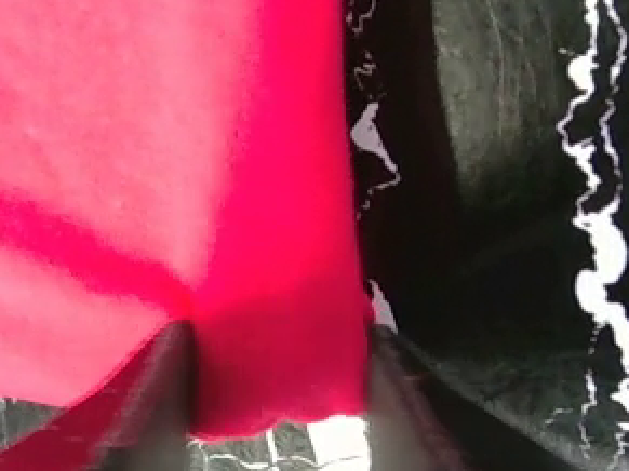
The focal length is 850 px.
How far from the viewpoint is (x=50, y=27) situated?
0.484 ft

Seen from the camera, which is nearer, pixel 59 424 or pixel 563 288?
pixel 59 424

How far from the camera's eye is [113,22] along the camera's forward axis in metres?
0.142

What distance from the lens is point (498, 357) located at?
0.470 feet

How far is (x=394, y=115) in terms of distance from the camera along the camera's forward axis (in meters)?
0.139

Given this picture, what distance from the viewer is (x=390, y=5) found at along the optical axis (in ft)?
0.438

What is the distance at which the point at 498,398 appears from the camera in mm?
146

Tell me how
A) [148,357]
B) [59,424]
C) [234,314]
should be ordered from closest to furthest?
[59,424], [148,357], [234,314]

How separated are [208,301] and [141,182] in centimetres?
2.4

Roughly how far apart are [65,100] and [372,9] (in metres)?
0.058

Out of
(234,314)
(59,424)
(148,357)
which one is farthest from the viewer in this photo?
(234,314)

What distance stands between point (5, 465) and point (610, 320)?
0.302ft

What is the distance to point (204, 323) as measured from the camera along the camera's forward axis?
0.151m

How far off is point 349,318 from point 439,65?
1.70 inches

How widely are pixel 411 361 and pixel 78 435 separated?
0.050 metres

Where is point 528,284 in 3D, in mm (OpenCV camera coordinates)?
(34, 8, 137)

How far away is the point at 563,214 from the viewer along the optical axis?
13.2 centimetres

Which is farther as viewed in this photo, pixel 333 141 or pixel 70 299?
pixel 70 299

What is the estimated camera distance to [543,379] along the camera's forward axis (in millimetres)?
141

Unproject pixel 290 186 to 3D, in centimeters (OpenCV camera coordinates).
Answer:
(-0.4, -0.8, 13.6)

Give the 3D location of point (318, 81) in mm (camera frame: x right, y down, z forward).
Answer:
(1, -24, 131)
